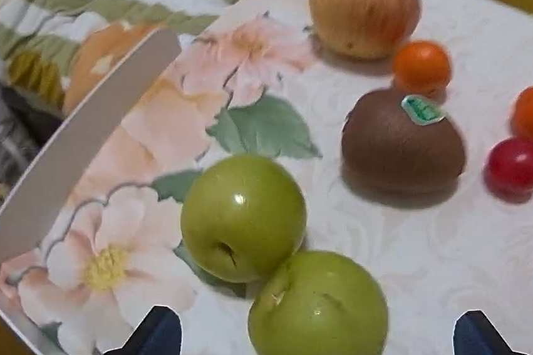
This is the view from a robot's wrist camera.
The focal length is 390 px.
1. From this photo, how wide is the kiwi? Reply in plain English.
6 cm or so.
